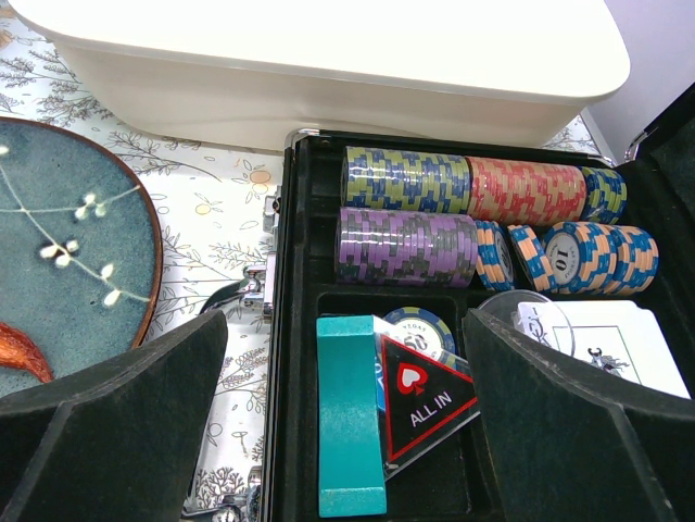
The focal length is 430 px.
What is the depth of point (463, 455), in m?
0.188
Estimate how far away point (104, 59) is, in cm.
20.9
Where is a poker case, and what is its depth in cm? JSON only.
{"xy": [450, 484], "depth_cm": 18.1}
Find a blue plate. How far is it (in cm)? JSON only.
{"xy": [80, 238], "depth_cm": 21.5}
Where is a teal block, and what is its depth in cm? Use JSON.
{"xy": [351, 472], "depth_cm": 15.9}
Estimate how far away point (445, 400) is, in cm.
18.8
